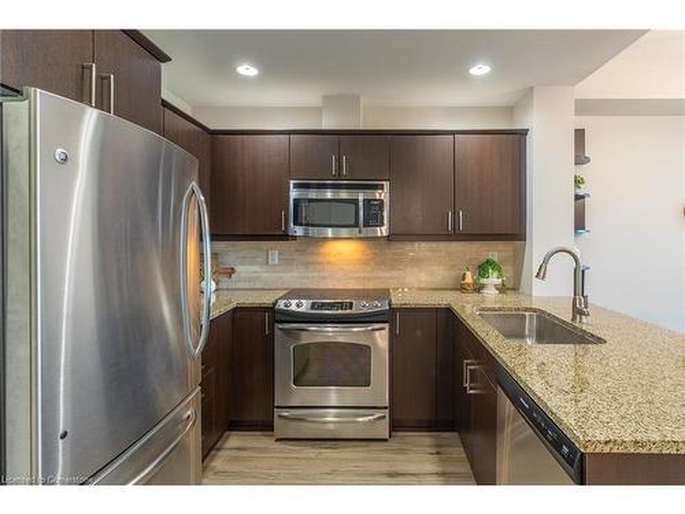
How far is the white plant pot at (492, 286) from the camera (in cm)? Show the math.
Edge pixels: (480, 282), (501, 282)
True size ≈ 17.1 cm
Size in pixels = 501 − 480 = 21 px
Focal length ≈ 400 px
Depth = focal length × true size / size in pixels = 400 × 17.1 / 21 = 325.7 cm
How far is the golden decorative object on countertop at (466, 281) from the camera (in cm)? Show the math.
Edge pixels: (468, 267), (466, 292)
True size ≈ 19.8 cm
Size in pixels = √((468 − 466)² + (292 − 267)²) = 25 px
Depth = focal length × true size / size in pixels = 400 × 19.8 / 25 = 316.8 cm
